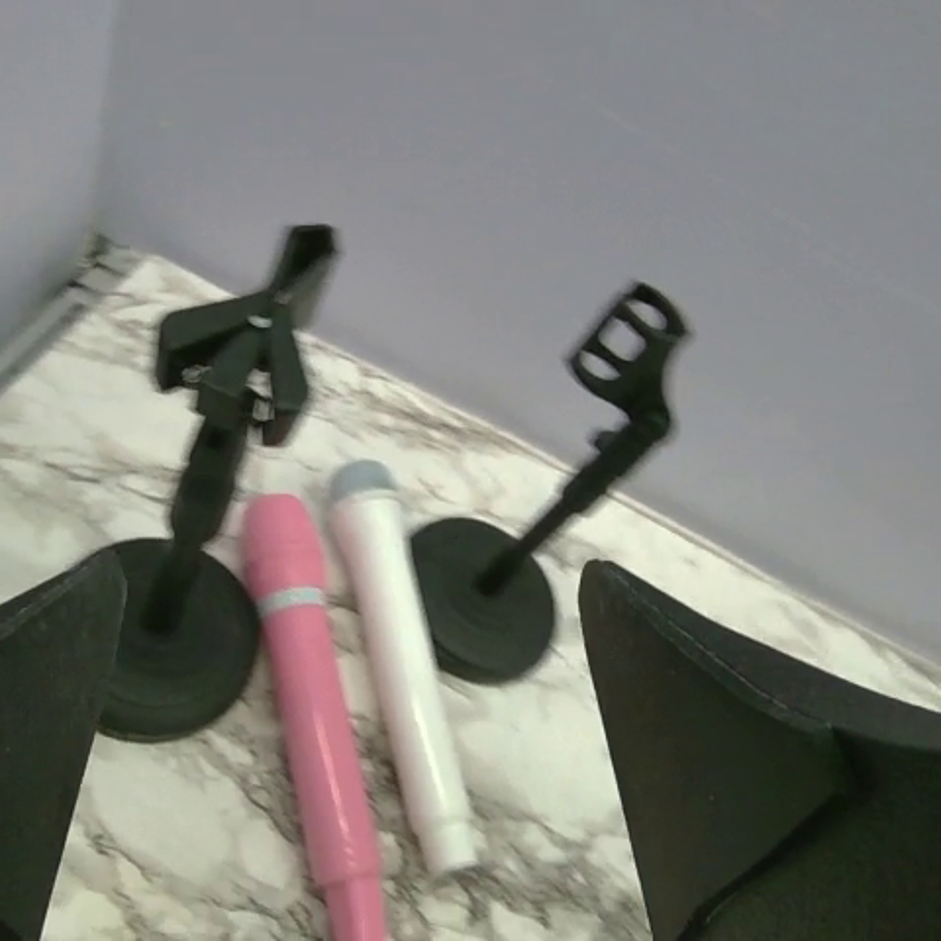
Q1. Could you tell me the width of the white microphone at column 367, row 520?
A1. 0.032 metres

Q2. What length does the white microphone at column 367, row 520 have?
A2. 0.228 metres

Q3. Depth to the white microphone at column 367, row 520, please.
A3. 0.451 metres

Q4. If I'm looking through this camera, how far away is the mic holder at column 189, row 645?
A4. 0.384 metres

